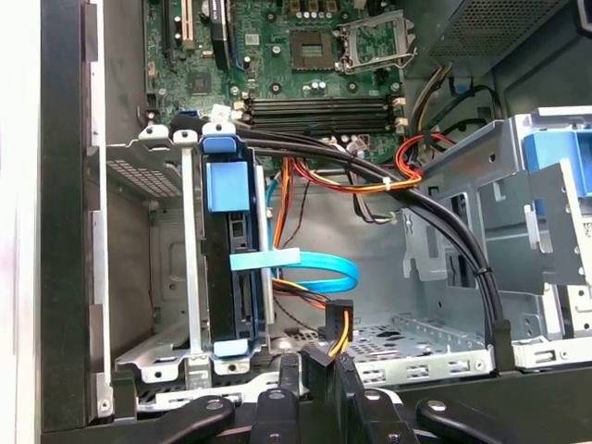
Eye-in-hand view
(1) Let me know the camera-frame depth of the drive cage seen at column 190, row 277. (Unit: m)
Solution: 0.189m
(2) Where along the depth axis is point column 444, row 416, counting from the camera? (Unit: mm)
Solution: 102mm
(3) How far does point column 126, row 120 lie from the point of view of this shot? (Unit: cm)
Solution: 28.5cm
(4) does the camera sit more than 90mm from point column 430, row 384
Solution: Yes
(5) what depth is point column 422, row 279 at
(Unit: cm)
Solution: 30.0cm
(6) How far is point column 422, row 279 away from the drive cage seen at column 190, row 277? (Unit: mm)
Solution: 194mm
